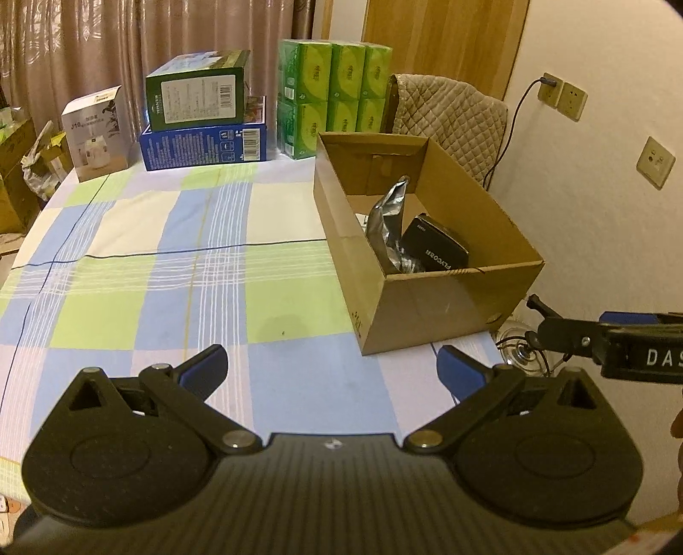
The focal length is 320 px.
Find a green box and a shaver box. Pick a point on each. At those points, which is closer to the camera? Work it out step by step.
Green box: at (200, 89), depth ≈ 50.5 cm
Shaver box: at (427, 241), depth ≈ 37.1 cm
Compare the depths: 37.1 < 50.5
Closer: shaver box
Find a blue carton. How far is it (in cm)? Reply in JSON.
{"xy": [221, 143], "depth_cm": 60.0}
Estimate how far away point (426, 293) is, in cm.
29.7
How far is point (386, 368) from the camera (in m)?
0.35
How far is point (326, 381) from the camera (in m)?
0.34
